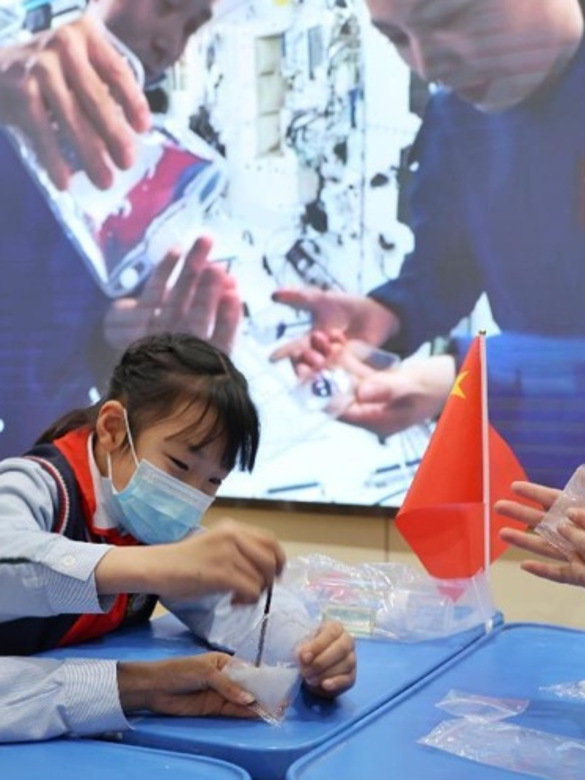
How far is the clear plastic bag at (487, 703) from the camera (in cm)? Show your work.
Opposite edges: (438, 701), (524, 712)
Actual size ~ 10.2 cm
Size in the image = sqrt((524 - 438)**2 + (712 - 701)**2) = 87 px
Focal length ~ 980 px
Depth = focal length * actual size / size in the image = 980 * 10.2 / 87 = 114.9 cm
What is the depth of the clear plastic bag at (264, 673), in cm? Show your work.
Opposite edges: (262, 615), (272, 723)
Actual size ~ 12.7 cm
Size in the image = sqrt((272 - 262)**2 + (723 - 615)**2) = 108 px
Depth = focal length * actual size / size in the image = 980 * 12.7 / 108 = 115.2 cm
